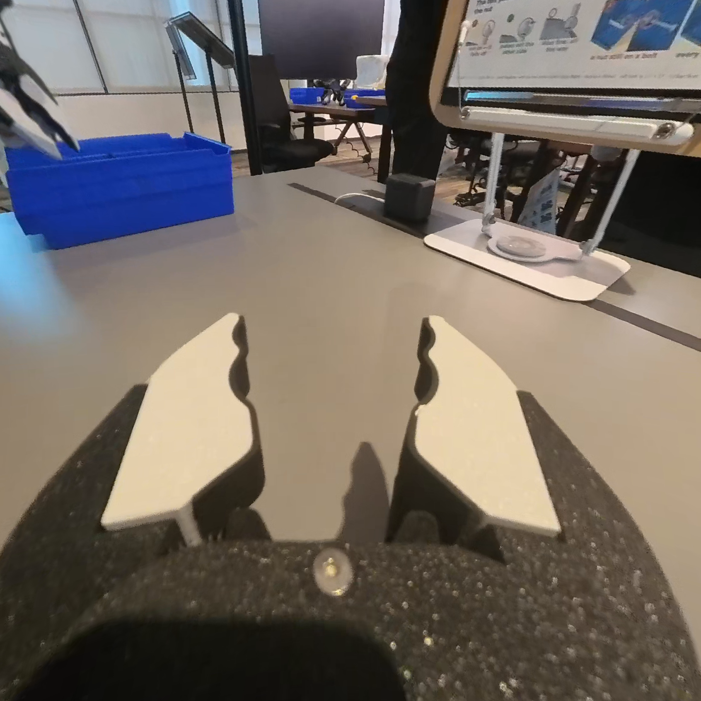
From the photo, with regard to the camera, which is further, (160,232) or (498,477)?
(160,232)

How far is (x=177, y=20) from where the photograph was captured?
149.0 centimetres

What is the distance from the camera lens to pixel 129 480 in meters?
0.064

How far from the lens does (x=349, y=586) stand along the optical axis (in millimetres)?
49

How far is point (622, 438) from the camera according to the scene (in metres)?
0.237

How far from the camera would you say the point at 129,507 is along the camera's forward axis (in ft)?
0.195

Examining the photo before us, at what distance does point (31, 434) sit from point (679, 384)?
0.481 m

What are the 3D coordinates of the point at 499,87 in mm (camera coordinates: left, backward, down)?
(-162, -367, -291)

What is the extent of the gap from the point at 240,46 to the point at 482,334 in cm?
133.8

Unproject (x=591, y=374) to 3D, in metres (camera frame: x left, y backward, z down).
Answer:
(-0.196, -0.284, 0.019)

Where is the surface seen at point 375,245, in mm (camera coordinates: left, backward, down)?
(-33, -475, -151)

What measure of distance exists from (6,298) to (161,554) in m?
0.452

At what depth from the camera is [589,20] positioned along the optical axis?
304 mm

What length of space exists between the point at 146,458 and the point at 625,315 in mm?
436

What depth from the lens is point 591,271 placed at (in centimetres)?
42.3

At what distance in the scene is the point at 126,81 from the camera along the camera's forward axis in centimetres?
367.5

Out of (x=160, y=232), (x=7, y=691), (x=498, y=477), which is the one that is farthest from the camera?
(x=160, y=232)

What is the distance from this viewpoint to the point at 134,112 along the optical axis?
12.461ft

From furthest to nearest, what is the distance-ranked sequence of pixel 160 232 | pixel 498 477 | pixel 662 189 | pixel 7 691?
pixel 662 189, pixel 160 232, pixel 498 477, pixel 7 691

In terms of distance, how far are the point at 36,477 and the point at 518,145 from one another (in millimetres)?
3026

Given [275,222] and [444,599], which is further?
[275,222]

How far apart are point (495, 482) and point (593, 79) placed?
0.420m
